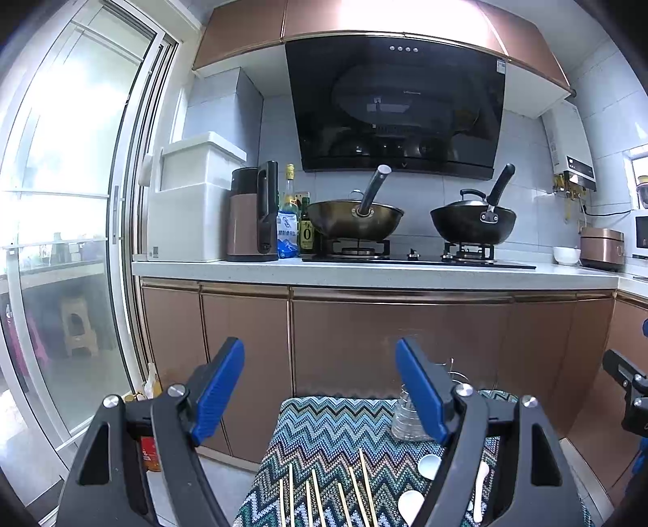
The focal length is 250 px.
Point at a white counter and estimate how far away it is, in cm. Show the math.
Position in the image: (365, 269)
Endpoints: (389, 289), (390, 264)
Apparent size = sqrt((390 - 389)^2 + (289 - 264)^2) = 25 px
Real size ≈ 5.4 cm
Depth = focal length * real size / apparent size = 250 * 5.4 / 25 = 54.0 cm
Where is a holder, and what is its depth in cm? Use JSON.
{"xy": [409, 421], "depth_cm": 39.4}
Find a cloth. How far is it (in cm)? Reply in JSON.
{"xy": [324, 429], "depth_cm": 45.9}
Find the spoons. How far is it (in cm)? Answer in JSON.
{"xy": [429, 464], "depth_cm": 31.9}
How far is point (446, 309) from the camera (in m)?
0.52
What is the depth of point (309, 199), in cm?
106.3
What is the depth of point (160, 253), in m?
0.63
